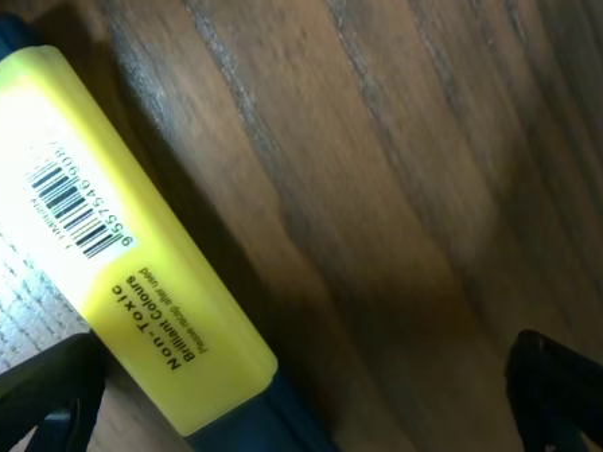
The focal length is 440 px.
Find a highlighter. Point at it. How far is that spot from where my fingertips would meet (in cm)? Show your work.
Where the fingertips would meet: pixel (297, 368), depth: about 9.5 cm
Highlighter: pixel (16, 123), depth: about 7.2 cm
Ahead = object depth - fingertip depth = 7.2 - 9.5 = -2.3 cm
Right of the fingertips: about -4.7 cm
Down from the fingertips: about -4.9 cm
Total distance = sqrt(ahead^2 + right^2 + down^2) = sqrt((-2.3)^2 + (-4.7)^2 + (-4.9)^2) = 7.2 cm
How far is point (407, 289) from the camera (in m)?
0.10
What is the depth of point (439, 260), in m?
0.10
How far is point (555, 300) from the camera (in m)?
0.10
